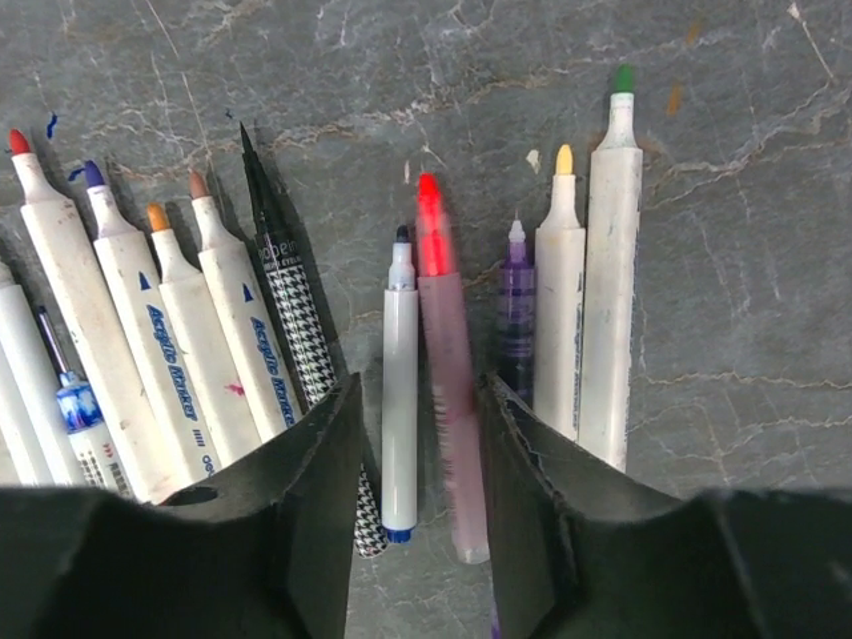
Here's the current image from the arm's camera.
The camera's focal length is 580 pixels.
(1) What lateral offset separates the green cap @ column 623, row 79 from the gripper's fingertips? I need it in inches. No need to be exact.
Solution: Maybe 2 in to the right.
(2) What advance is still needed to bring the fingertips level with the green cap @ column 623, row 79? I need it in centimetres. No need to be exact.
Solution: 6 cm forward.
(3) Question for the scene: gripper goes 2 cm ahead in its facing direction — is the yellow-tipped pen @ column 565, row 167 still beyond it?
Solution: Yes
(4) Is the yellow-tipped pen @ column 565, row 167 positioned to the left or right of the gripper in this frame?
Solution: Hmm, right.
